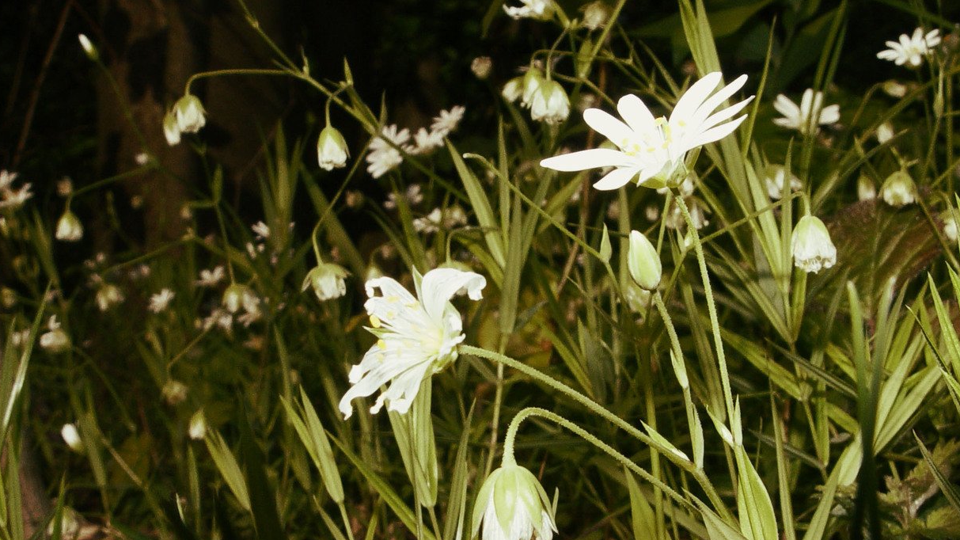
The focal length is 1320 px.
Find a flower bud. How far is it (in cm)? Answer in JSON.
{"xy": [513, 511], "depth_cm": 17.1}
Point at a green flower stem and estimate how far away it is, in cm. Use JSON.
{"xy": [713, 316], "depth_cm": 16.9}
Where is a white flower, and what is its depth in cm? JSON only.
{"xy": [654, 135], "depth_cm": 18.3}
